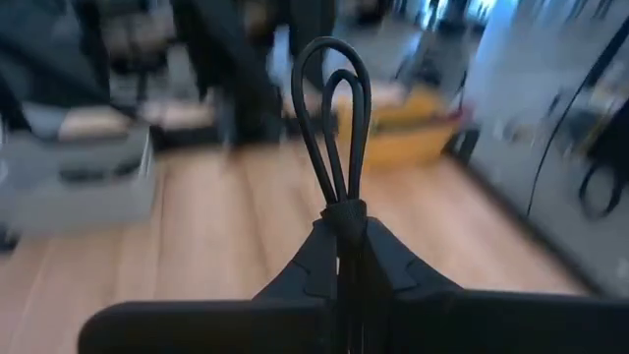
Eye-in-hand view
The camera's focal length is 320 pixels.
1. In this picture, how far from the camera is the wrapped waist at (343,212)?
It's about 10 cm away.
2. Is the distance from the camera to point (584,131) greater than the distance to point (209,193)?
yep
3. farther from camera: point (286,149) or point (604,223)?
Point (604,223) is deeper.
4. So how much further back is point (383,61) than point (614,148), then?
Depth difference is 138 cm.
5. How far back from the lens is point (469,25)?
Roughly 385 cm.
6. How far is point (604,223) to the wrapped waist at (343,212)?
Somewhere around 224 cm.
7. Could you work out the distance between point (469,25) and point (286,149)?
Just about 421 cm.
